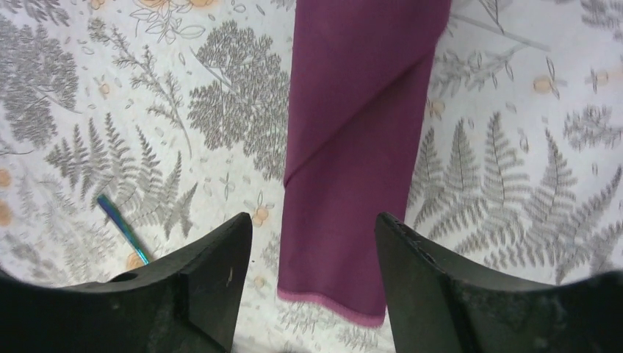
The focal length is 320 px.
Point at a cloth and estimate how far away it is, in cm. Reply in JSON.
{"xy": [364, 42], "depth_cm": 18.6}
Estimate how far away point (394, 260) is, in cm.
11.4
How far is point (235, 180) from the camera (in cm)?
24.1
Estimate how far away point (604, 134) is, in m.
0.175
